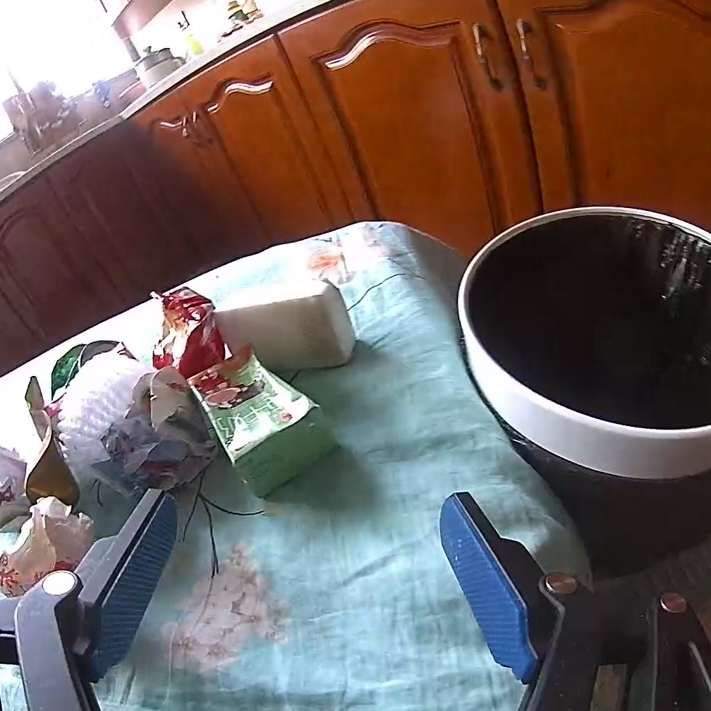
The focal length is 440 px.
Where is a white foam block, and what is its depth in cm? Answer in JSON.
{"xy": [296, 325], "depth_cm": 24.6}
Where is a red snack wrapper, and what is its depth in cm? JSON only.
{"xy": [190, 344], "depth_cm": 25.9}
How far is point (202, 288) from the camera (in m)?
0.426
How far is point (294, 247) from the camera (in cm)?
40.7
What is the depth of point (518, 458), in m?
0.174
